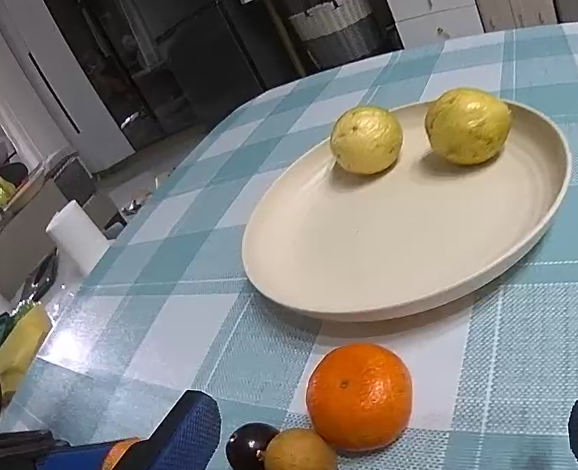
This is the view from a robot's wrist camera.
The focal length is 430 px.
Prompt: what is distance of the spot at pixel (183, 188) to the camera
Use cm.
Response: 49.3 cm

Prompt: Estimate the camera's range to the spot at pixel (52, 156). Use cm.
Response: 164.8 cm

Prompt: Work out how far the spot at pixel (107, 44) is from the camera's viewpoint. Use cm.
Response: 233.9 cm

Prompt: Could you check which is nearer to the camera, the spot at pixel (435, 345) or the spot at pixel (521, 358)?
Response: the spot at pixel (521, 358)

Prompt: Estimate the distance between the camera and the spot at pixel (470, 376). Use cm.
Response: 15.0 cm

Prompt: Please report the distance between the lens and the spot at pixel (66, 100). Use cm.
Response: 279.7 cm

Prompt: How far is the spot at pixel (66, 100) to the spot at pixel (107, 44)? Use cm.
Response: 71.2 cm

